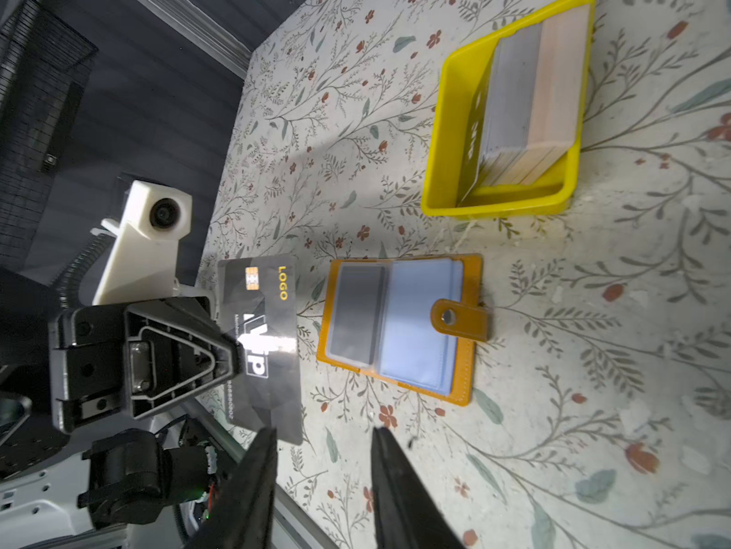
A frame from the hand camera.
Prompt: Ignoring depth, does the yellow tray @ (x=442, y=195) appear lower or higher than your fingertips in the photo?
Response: Higher

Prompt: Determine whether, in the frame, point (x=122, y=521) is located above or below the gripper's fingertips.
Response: Below

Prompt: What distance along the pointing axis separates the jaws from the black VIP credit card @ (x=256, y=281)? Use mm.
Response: Around 77 millimetres

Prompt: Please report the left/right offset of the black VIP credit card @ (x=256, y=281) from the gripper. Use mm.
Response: Left: 34 millimetres

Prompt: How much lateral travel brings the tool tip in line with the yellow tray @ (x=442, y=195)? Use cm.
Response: Right: 9.5 centimetres

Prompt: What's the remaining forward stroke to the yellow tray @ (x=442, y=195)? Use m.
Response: Around 0.179 metres

